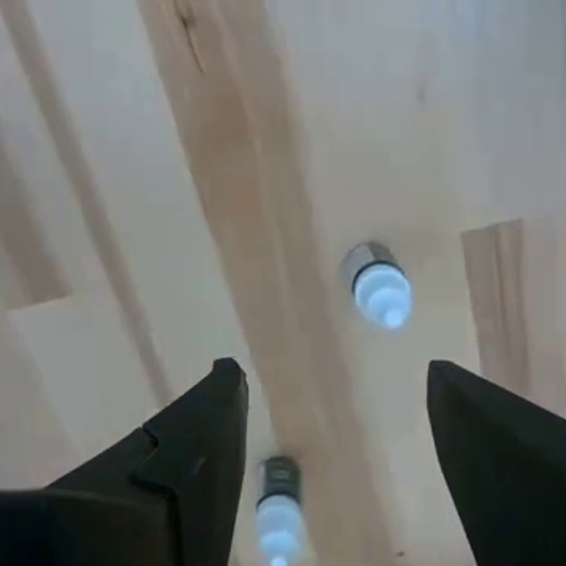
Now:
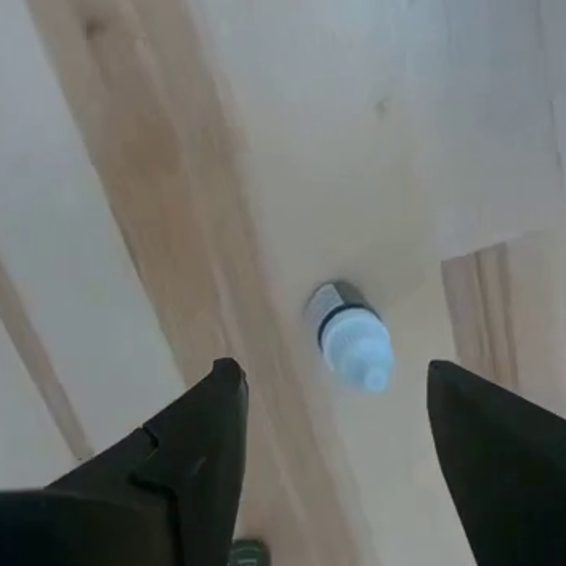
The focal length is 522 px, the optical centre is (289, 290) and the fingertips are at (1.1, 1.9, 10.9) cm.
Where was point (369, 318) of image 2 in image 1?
[394, 272]
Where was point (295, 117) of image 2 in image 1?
[347, 101]
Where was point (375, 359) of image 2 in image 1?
[395, 303]
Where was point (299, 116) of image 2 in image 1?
[349, 100]
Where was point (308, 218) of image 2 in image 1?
[351, 187]
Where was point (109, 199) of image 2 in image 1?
[192, 171]
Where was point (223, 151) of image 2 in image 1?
[285, 129]
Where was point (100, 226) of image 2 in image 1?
[182, 191]
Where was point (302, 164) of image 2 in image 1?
[349, 141]
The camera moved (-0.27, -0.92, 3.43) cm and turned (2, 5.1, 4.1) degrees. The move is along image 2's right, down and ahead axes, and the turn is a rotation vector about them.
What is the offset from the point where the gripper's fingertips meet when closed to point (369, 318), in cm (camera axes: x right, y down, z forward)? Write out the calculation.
In image 1: (394, 272)
Lens distortion: small
With the camera's turn undone = (394, 272) rotated by (-2, -5.1, -4.1) degrees = (345, 285)
Parallax in y = 285 - 318 = -33 px
Pixels from centre = 285 - 290 = -5 px
Depth = (focal length * move down - pixels from centre * move ahead) / parallax = (522 * (-0.92) - (-5) * 3.43) / (-33) = (-480.24 - (-17.15)) / (-33) = -463.09 / (-33) = 14.0 cm
Right of the camera = (x - centre x) * depth / focal length = (369 - 289) * 14.0 / 522 = 2.1 cm
Down from the camera = (y - centre y) * depth / focal length = (318 - 290) * 14.0 / 522 = 0.8 cm
From the fingertips = (right, down, depth) - fingertips = (2.1, 0.8, 14.0) - (1.1, 1.9, 10.9) = (1.0, -1.1, 3.1) cm
Between the fingers? no
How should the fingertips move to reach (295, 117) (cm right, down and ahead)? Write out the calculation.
In image 1: (347, 101)
Lens distortion: small
With the camera's turn undone = (347, 101) rotated by (-2, -5.1, -4.1) degrees = (287, 120)
Parallax in x = 287 - 295 = -8 px, too small to triangulate
Depth by eye ~ 14.9 cm
Right of the camera = (x - centre x) * depth / focal length = (295 - 289) * 14.9 / 522 = 0.2 cm
Down from the camera = (y - centre y) * depth / focal length = (117 - 290) * 14.9 / 522 = -4.9 cm
From the fingertips = (right, down, depth) - fingertips = (0.2, -4.9, 14.9) - (1.1, 1.9, 10.9) = (-0.9, -6.8, 4.0) cm
Between the fingers? no
